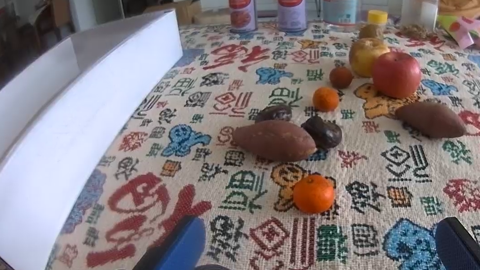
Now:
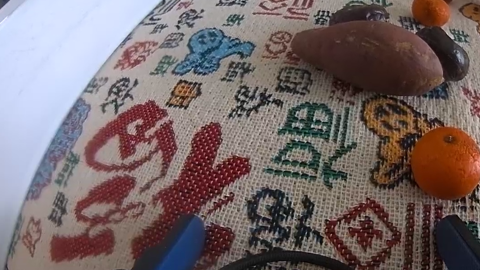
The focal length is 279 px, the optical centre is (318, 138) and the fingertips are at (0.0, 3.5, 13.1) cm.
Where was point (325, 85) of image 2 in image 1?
[252, 160]
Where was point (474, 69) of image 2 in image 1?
[351, 137]
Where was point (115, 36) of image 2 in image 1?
[116, 126]
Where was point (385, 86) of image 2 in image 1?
[282, 157]
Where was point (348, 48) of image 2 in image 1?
[258, 139]
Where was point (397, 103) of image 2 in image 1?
[293, 166]
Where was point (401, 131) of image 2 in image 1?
[294, 181]
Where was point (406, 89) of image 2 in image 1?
[293, 158]
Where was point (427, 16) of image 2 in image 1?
[321, 105]
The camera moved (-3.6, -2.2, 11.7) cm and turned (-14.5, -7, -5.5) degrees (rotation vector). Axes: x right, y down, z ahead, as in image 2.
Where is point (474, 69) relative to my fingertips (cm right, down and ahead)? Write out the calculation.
Match in image 1: (351, 137)
Lens distortion: too large to triangulate
Estimated depth ≈ 17.5 cm
Right of the camera ≈ 11.3 cm
Down from the camera ≈ -5.0 cm
From the fingertips = (right, down, depth) - fingertips = (11.3, -5.0, 17.5) - (0.0, 3.5, 13.1) = (11.3, -8.5, 4.4) cm
Would closing now pinch that exact spot? no
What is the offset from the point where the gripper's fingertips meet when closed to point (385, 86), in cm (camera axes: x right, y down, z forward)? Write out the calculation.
Match in image 1: (282, 157)
Lens distortion: small
Without the rotation = (282, 157) rotated by (14.5, 7, 5.5) degrees = (318, 84)
Shift in x = 318 - 385 = -67 px
Pixels from centre = 318 - 318 = 0 px
Depth = (focal length * move right - pixels from centre * move ahead) / shift = (279 * (-3.6) - 0 * 11.7) / (-67) = (-1004.4 - 0) / (-67) = -1004.4 / (-67) = 15.0 cm
Right of the camera ≈ 3.7 cm
Down from the camera ≈ -2.9 cm
From the fingertips = (right, down, depth) - fingertips = (3.7, -2.9, 15.0) - (0.0, 3.5, 13.1) = (3.7, -6.4, 1.9) cm
Would closing now pinch that exact spot? no
